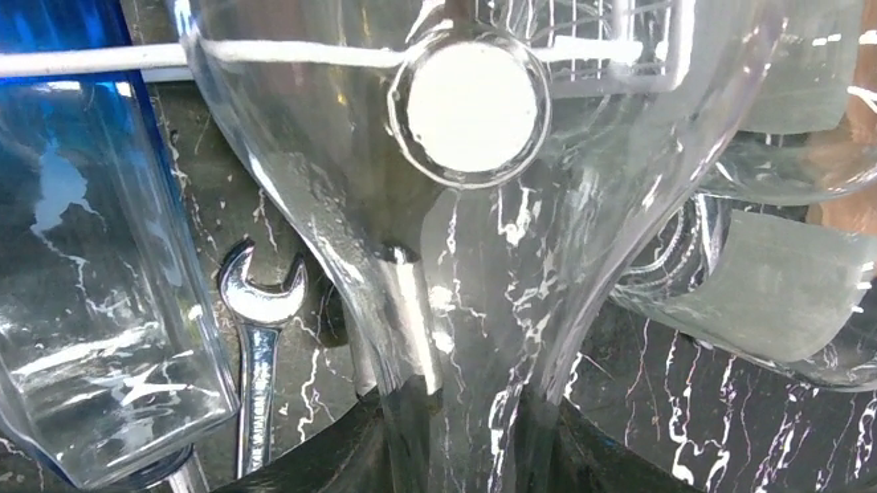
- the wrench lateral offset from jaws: Left: 0.088 meters.
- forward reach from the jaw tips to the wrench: 0.077 meters.
